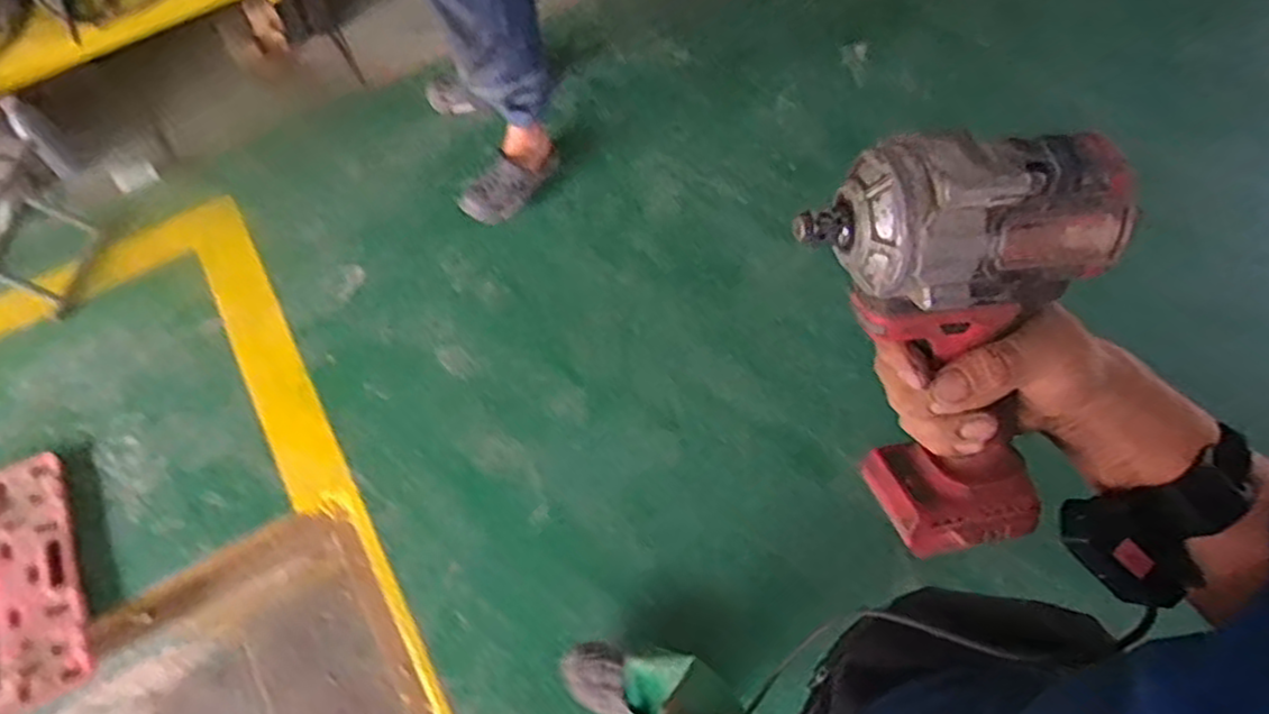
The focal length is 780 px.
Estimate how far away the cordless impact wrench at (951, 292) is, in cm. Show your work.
Opposite edges: (959, 131), (959, 551)
Physical size parallel to the image plane ≈ 20.7 cm
Size in the image = 551 − 131 = 420 px
Depth = focal length × physical size ÷ size in the image = 780 × 20.7 ÷ 420 = 38.4 cm
